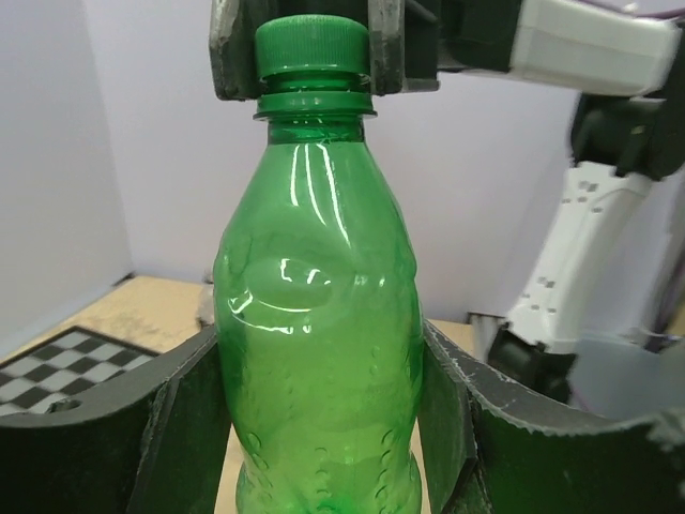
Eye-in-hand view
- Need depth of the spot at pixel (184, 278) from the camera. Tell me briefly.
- About 90.9 centimetres.
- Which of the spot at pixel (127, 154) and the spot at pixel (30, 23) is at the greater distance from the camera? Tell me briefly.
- The spot at pixel (127, 154).
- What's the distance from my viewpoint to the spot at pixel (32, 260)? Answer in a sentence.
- The camera is 69.0 centimetres from the spot at pixel (32, 260).
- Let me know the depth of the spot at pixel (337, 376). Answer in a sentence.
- That's 10.0 centimetres.
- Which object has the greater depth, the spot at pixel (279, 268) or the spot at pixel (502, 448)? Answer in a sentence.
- It would be the spot at pixel (279, 268).
